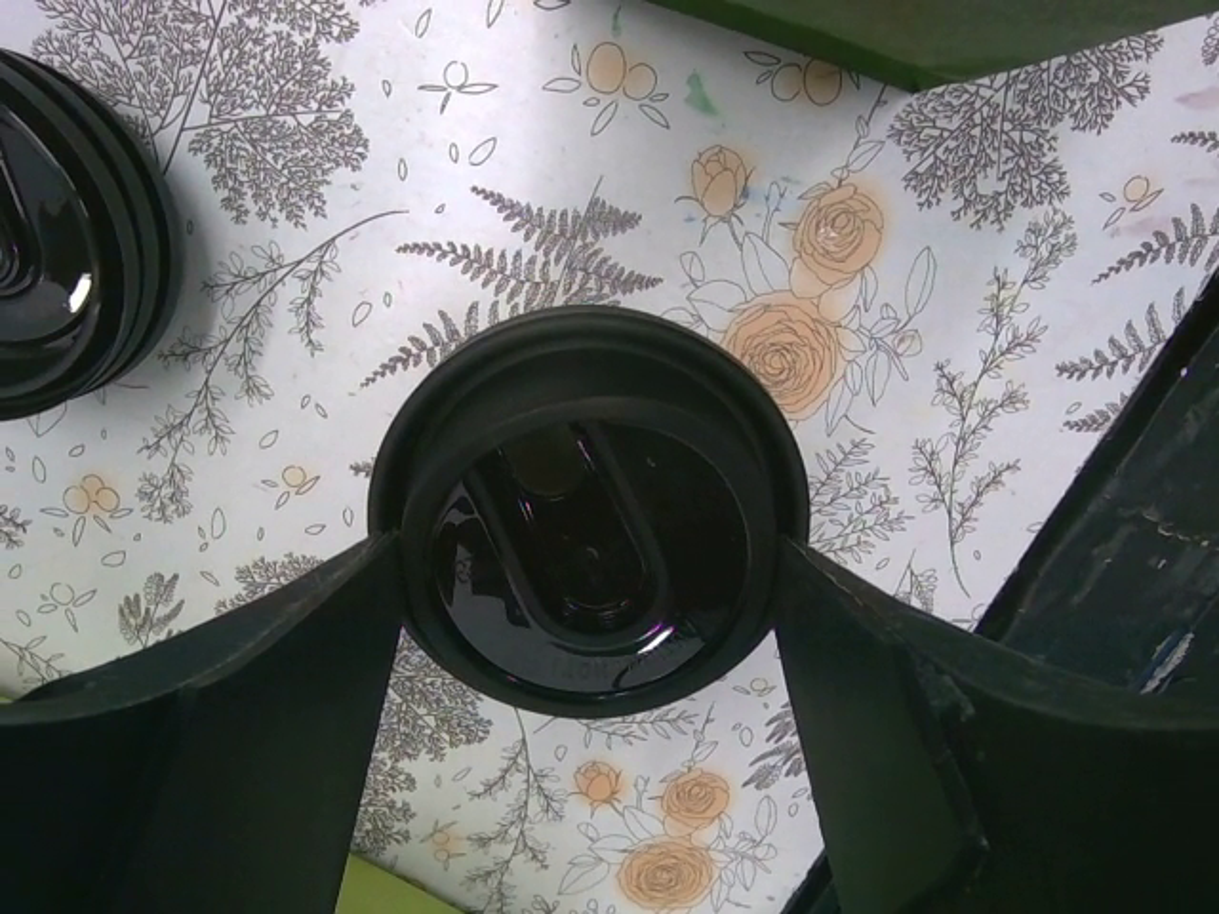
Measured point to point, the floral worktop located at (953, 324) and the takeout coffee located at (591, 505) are 15.6 cm apart.
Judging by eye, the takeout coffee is 13.9 cm from the camera.
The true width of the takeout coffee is 8.0 cm.
